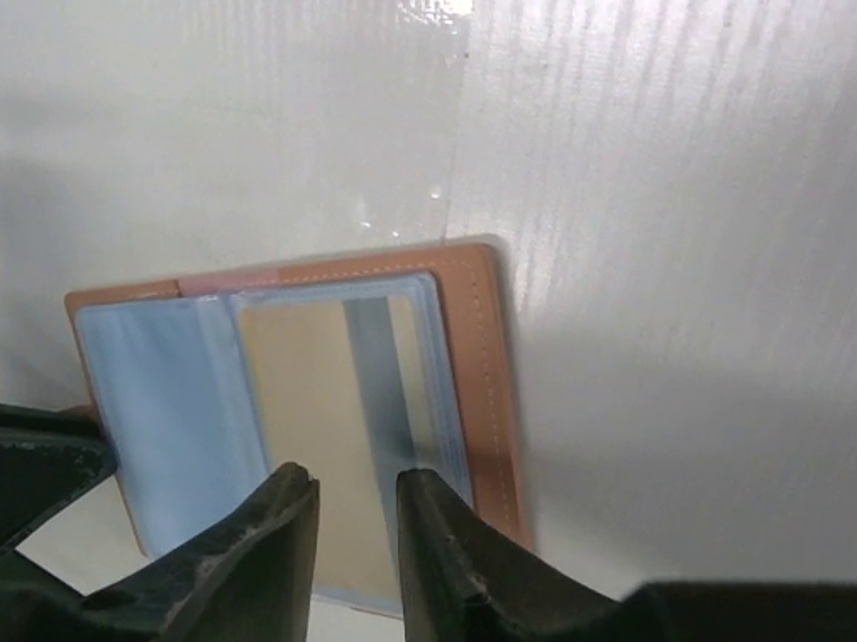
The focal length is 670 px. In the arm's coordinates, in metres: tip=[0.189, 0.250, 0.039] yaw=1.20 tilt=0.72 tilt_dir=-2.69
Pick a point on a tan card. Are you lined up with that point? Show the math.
Tan card: at (312, 417)
Spot straight below the gripper: (408, 436)
Error right in the image ≈ -0.030 m
Error up in the image ≈ -0.003 m
Image right, in the arm's axes = (cos(yaw), sin(yaw)) = (cos(1.20), sin(1.20)) = (0.362, 0.932)
Image up, in the arm's axes = (-sin(yaw), cos(yaw)) = (-0.932, 0.362)
Move = error right · image right + error up · image up = -0.030 · (0.362, 0.932) + (-0.003) · (-0.932, 0.362) = (-0.008, -0.029) m
Target = tip + move = (0.189, 0.250) + (-0.008, -0.029) = (0.181, 0.221) m
Length of the move = √((-0.008)² + (-0.029)²) = 0.030 m
Lined up (within 0.02 m)? 0.030 ≥ 0.02, so no
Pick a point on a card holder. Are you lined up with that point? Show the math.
Card holder: at (481, 383)
Spot straight below the gripper: (408, 436)
Error right in the image ≈ 0.018 m
Error up in the image ≈ 0.018 m
Image right, in the arm's axes = (cos(yaw), sin(yaw)) = (cos(1.20), sin(1.20)) = (0.362, 0.932)
Image up, in the arm's axes = (-sin(yaw), cos(yaw)) = (-0.932, 0.362)
Move = error right · image right + error up · image up = 0.018 · (0.362, 0.932) + 0.018 · (-0.932, 0.362) = (-0.010, 0.023) m
Target = tip + move = (0.189, 0.250) + (-0.010, 0.023) = (0.179, 0.273) m
Length of the move = √((-0.010)² + 0.023²) = 0.025 m
Lined up (within 0.02 m)? 0.025 ≥ 0.02, so no
